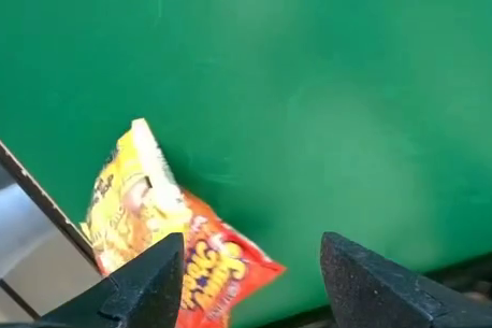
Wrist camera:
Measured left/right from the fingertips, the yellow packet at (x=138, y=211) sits 3.2 inches to the left.
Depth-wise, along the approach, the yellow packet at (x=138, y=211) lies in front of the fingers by 6.2 inches.
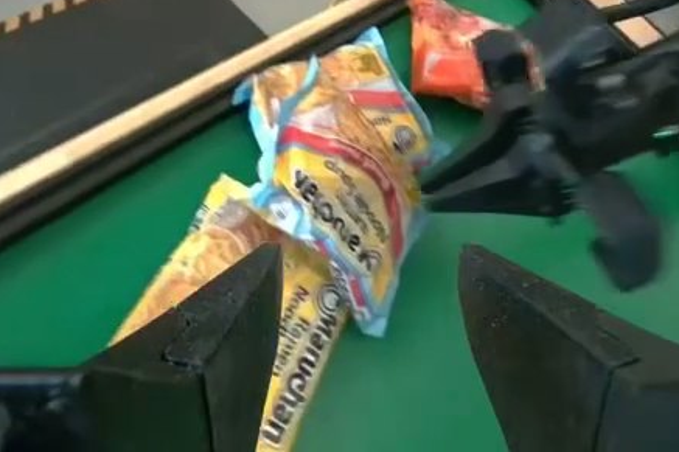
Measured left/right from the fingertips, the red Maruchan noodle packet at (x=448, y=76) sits 3.7 inches to the right.
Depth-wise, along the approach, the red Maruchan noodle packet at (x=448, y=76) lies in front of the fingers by 13.4 inches.
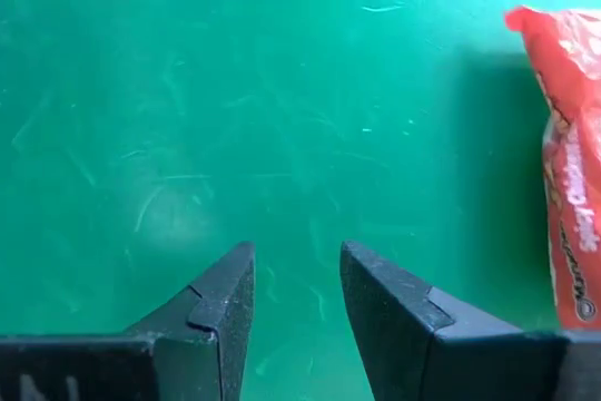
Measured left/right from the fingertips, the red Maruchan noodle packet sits 4.0 inches to the right.
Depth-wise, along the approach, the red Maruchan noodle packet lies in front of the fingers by 1.8 inches.
